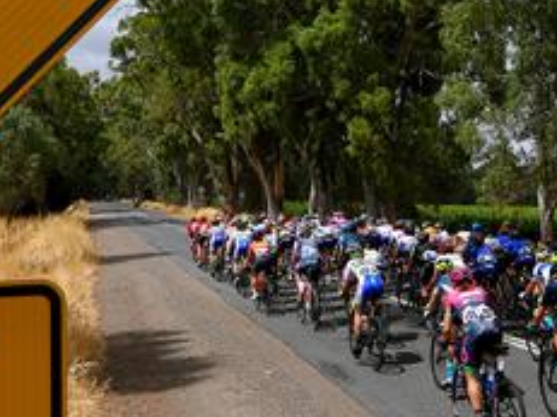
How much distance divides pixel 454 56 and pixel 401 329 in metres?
13.4

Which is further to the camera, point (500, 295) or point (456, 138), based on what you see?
point (456, 138)

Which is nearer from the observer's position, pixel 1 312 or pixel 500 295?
pixel 1 312

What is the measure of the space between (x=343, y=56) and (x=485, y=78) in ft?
21.9

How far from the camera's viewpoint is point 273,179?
1996 inches

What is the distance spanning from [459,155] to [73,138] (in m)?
41.5

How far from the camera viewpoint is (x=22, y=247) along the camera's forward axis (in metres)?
35.1

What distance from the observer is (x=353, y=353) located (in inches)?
560

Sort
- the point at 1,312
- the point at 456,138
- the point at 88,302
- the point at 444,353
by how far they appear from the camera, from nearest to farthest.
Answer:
the point at 1,312, the point at 444,353, the point at 88,302, the point at 456,138

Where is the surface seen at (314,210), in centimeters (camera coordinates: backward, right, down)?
(-4408, 184, 11)

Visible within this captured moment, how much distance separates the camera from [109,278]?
27.1 meters

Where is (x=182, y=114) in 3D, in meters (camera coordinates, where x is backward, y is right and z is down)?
(-54.72, -5.61, -5.61)

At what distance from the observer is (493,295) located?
1581 cm

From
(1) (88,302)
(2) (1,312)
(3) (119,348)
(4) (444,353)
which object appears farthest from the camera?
(1) (88,302)

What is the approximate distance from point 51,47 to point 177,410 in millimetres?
9876

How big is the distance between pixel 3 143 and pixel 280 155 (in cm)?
2149

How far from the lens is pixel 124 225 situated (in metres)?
61.9

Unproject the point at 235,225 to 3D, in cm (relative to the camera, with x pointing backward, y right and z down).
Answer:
(-2515, -114, 46)

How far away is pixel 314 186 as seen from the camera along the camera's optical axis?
141 ft

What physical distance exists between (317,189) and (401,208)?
18.0 feet

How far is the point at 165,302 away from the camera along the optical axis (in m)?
21.6

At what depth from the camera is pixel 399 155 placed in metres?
33.2

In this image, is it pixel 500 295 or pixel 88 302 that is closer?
pixel 500 295
